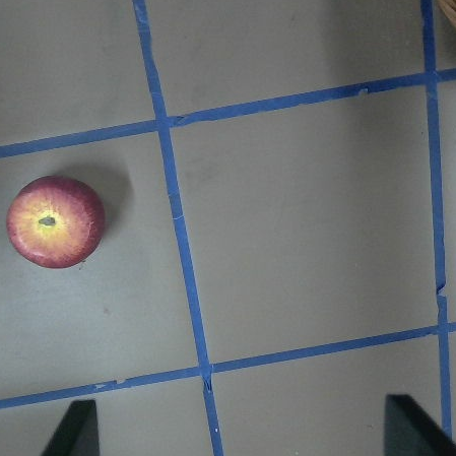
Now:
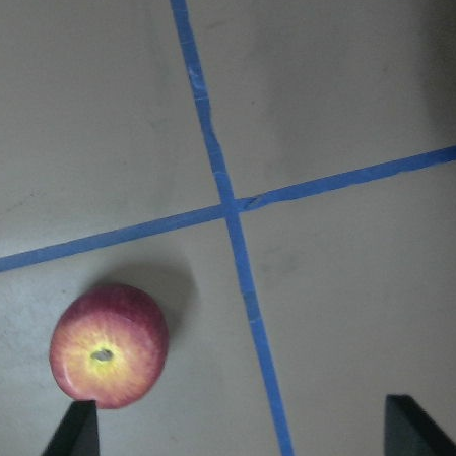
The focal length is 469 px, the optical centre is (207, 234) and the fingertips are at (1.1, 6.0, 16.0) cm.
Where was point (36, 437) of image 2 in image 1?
out of view
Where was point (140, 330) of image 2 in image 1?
[78, 204]
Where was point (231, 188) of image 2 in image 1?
[164, 107]
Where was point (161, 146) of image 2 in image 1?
[111, 70]
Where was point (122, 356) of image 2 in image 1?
[63, 223]
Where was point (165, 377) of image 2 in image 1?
[103, 259]
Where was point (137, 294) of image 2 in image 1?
[82, 184]
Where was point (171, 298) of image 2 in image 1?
[110, 194]
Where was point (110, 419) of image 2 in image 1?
[55, 290]
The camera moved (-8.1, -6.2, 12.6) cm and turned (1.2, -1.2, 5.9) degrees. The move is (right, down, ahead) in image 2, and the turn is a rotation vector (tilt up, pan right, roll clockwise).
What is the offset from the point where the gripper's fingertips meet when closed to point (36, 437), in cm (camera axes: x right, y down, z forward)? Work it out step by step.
In image 1: out of view, so can't triangulate
Estimated depth: about 31.4 cm
Right of the camera = (x - centre x) * depth / focal length = (36 - 207) * 31.4 / 469 = -11.4 cm
Down from the camera = (y - centre y) * depth / focal length = (437 - 234) * 31.4 / 469 = 13.6 cm
From the fingertips = (right, down, depth) - fingertips = (-11.4, 13.6, 31.4) - (1.1, 6.0, 16.0) = (-12.5, 7.6, 15.4) cm
Between the fingers? no
